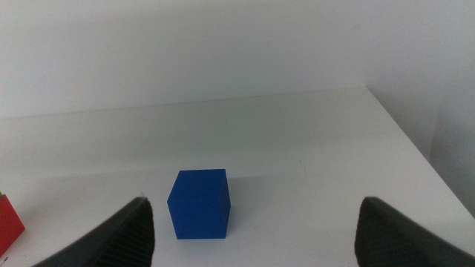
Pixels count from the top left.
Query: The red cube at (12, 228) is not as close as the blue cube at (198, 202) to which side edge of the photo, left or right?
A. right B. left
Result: A. right
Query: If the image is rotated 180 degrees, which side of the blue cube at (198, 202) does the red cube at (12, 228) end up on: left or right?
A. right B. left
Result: A. right
